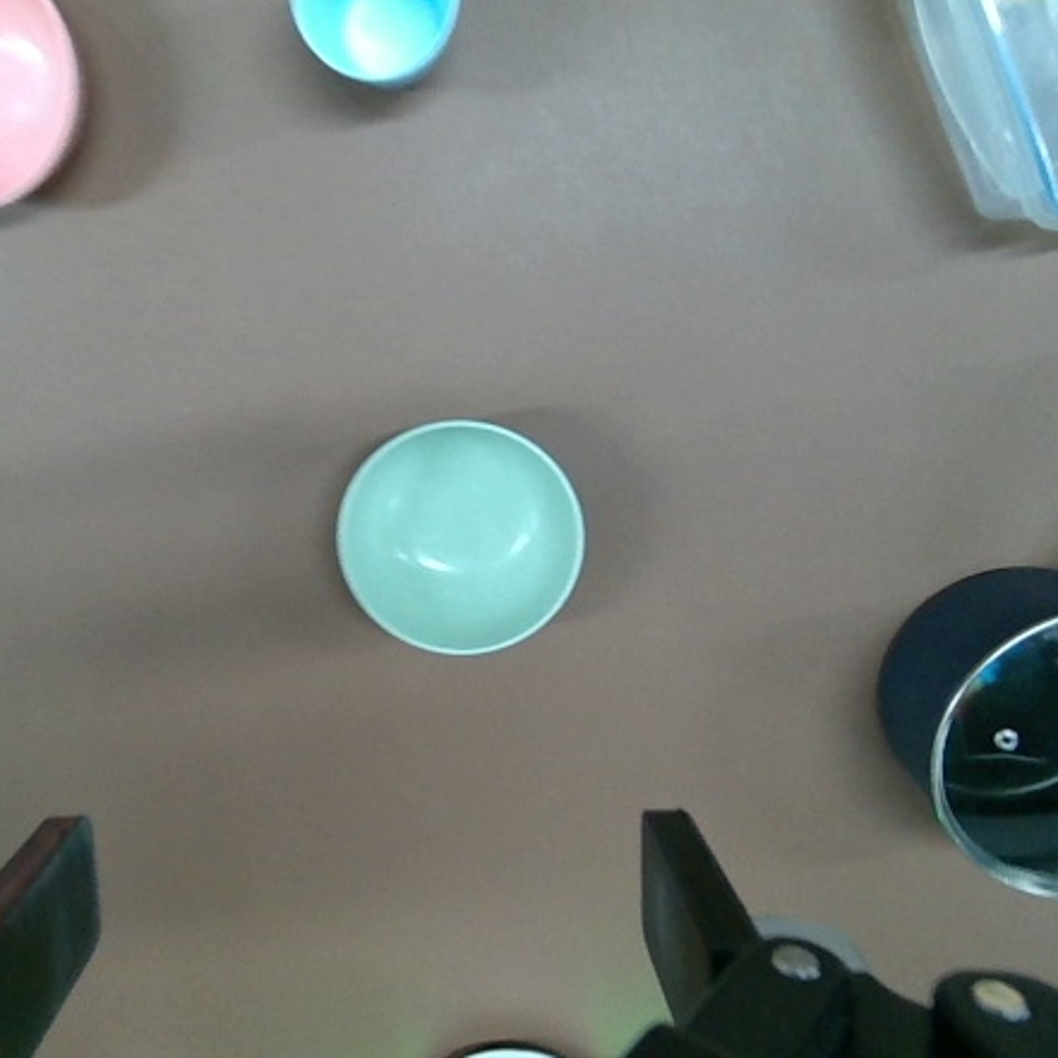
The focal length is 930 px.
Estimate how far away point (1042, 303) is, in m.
0.510
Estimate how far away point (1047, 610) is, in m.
0.483
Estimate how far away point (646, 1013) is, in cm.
63.7
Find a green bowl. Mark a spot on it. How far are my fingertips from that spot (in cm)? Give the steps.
Where the fingertips would meet: pixel (371, 824), depth ~ 16.4 cm
Green bowl: pixel (461, 536), depth ~ 56.2 cm
Forward = object depth - fingertip depth = 56.2 - 16.4 = 39.8 cm
Right of the fingertips ~ 2.8 cm
Down from the fingertips ~ -2.9 cm
Distance = sqrt(forward**2 + right**2 + down**2) = sqrt(39.8**2 + 2.8**2 + (-2.9)**2) = 40.0 cm
